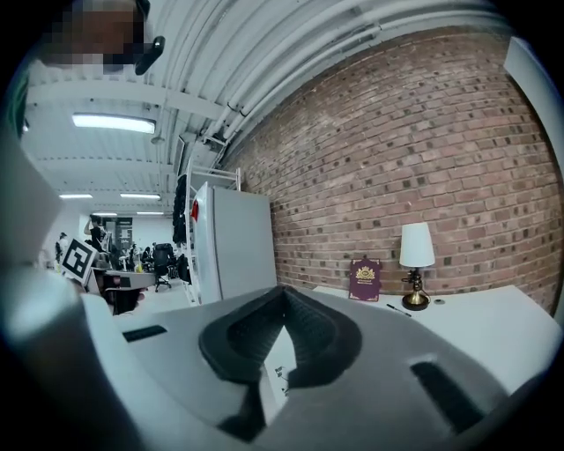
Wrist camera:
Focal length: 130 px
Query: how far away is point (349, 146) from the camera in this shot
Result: Roughly 72.8 cm.
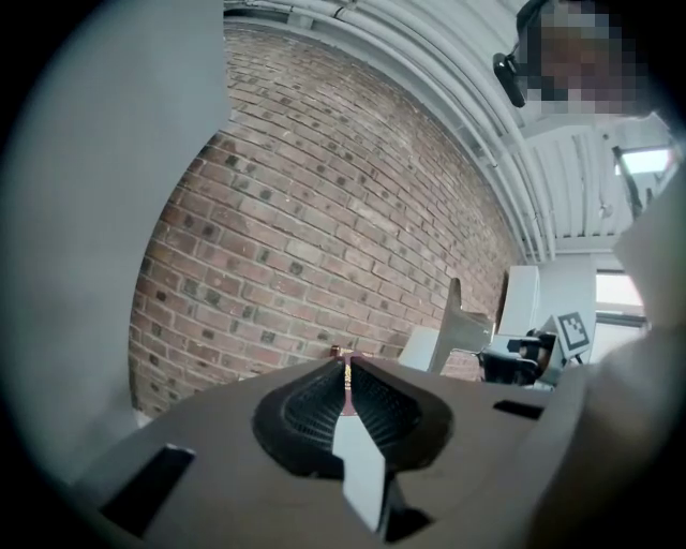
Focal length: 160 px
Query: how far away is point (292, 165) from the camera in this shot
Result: Roughly 46.9 cm.
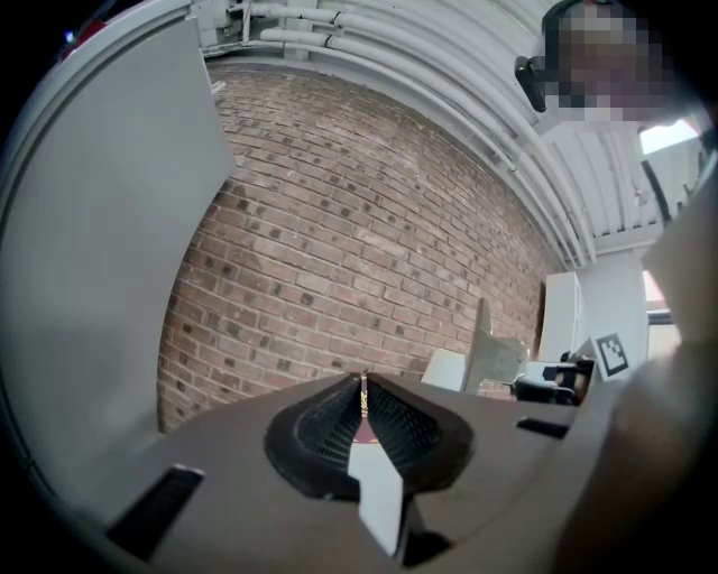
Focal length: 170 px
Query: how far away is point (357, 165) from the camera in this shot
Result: Roughly 63.8 cm.
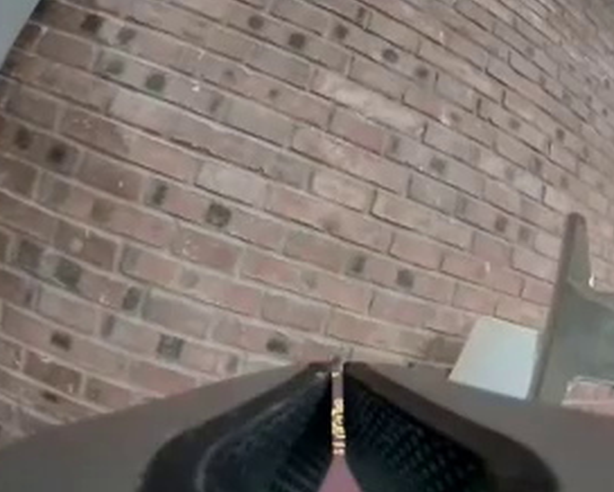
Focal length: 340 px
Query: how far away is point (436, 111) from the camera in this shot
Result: Roughly 62.9 cm.
